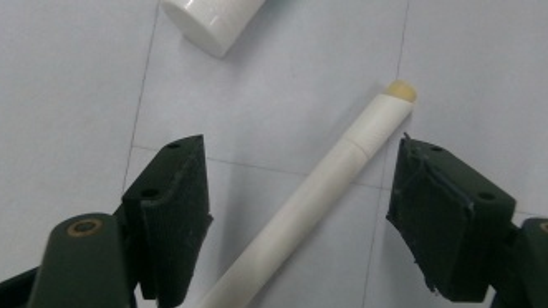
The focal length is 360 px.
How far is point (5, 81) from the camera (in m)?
0.13
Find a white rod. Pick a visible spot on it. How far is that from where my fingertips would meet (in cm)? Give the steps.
Where the fingertips would meet: pixel (292, 183), depth ≈ 10.8 cm
White rod: pixel (322, 189), depth ≈ 12.7 cm
Ahead = object depth − fingertip depth = 12.7 − 10.8 = 1.9 cm
Right of the fingertips ≈ 1.1 cm
Down from the fingertips ≈ 0.1 cm
Straight-line distance = √(ahead² + right² + down²) = √(1.9² + 1.1² + 0.1²) = 2.2 cm
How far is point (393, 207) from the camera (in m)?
0.12
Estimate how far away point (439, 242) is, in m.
0.09
